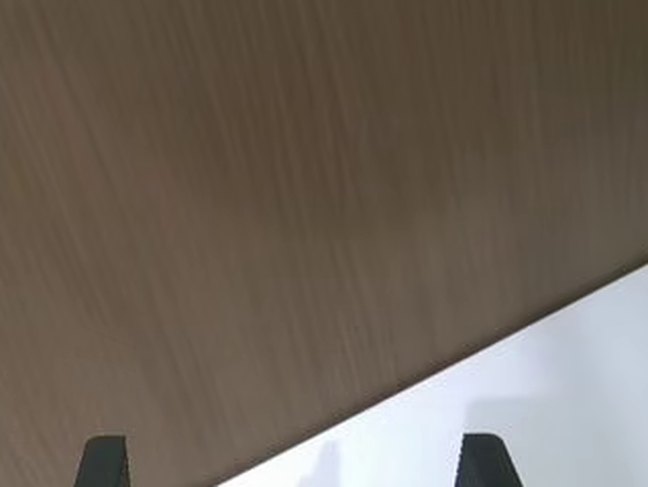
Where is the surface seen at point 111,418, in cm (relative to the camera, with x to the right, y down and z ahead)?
(-10.6, 8.7, 38.6)

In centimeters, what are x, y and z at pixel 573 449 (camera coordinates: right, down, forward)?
(12.0, 10.0, 39.1)

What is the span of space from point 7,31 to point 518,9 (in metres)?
0.264

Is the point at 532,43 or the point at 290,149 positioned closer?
the point at 290,149

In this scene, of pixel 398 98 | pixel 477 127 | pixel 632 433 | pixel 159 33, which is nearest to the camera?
pixel 159 33

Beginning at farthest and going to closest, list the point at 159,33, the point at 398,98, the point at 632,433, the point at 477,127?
the point at 477,127 > the point at 398,98 > the point at 632,433 > the point at 159,33

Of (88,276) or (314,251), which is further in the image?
(314,251)

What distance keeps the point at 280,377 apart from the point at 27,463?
136 millimetres

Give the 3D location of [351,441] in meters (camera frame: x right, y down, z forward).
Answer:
(0.015, 0.108, 0.434)

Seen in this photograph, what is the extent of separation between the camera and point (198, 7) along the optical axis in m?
0.360

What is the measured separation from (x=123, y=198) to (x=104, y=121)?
36 mm

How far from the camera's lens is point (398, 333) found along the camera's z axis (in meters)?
0.460

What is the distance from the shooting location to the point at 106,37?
34.4 cm

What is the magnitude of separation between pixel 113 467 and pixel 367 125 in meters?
0.282

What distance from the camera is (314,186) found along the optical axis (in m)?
0.411

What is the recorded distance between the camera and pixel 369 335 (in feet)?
1.480

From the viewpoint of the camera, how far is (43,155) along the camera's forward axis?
1.124 feet

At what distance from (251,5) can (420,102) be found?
0.107 m

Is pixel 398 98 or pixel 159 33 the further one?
pixel 398 98

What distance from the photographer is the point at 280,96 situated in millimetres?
390

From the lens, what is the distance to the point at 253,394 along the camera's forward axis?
423 millimetres

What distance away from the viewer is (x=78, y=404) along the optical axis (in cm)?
37.6

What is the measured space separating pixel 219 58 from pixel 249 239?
3.49 inches
